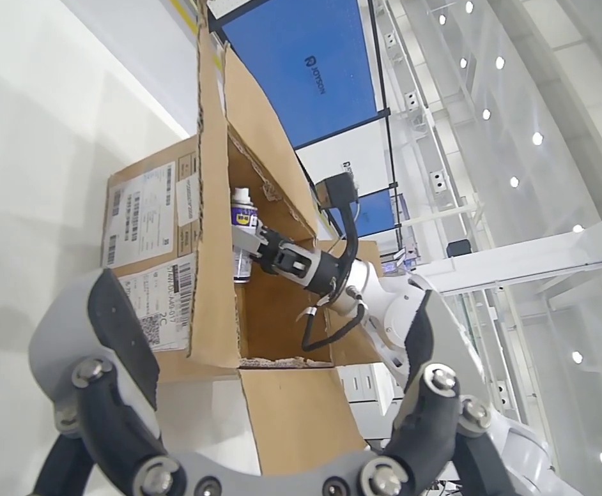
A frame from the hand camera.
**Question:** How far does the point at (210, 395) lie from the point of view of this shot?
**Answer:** 415 millimeters

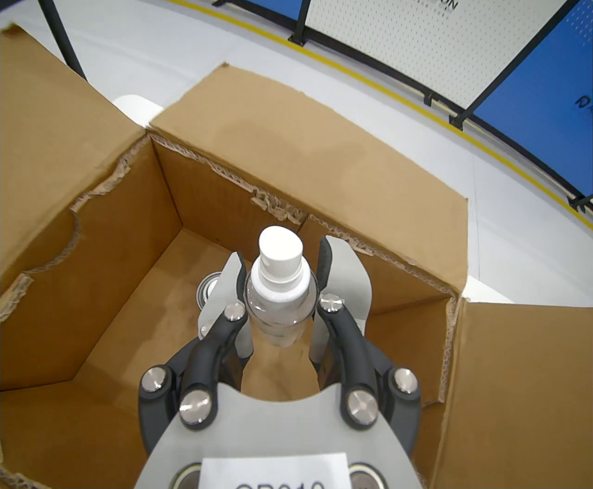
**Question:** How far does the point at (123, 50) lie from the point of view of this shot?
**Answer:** 1281 millimeters

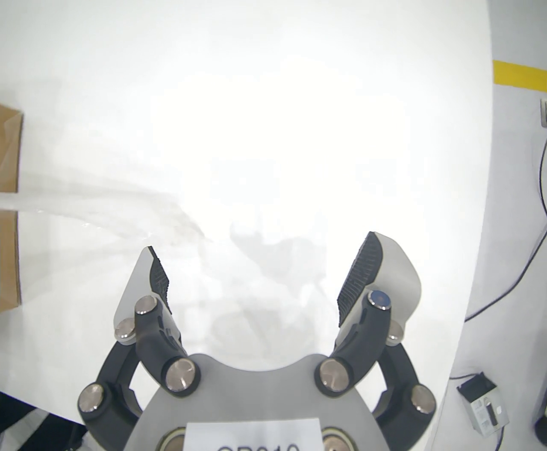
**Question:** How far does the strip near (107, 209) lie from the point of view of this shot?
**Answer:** 223 millimeters

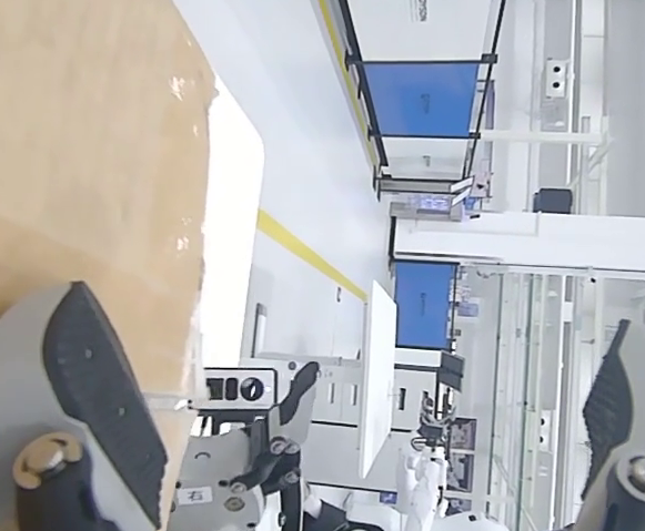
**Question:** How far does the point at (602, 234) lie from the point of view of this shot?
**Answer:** 5073 millimeters

